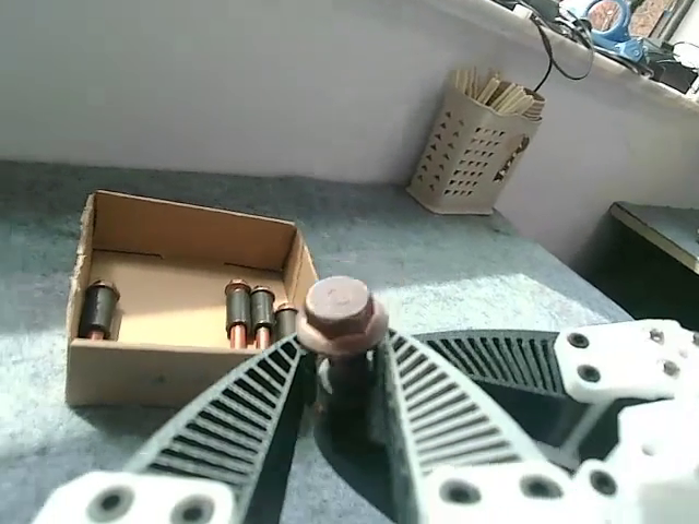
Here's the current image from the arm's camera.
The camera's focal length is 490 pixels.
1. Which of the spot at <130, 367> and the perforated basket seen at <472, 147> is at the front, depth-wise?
the spot at <130, 367>
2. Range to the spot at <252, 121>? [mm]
534 millimetres
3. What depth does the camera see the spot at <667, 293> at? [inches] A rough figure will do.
50 inches
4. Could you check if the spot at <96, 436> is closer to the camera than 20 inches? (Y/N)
Y
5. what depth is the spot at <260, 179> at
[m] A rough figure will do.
0.58 metres
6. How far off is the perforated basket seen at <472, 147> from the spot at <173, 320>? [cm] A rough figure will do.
45 centimetres
